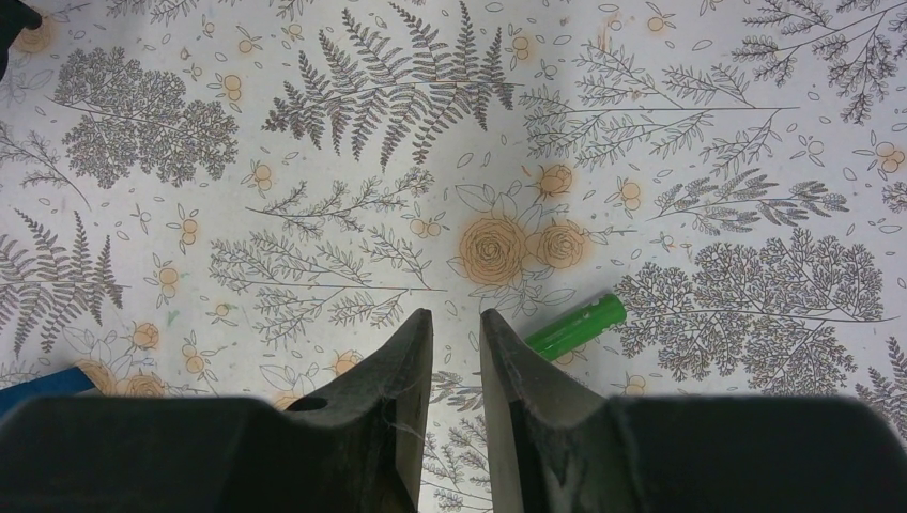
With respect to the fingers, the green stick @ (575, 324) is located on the right.
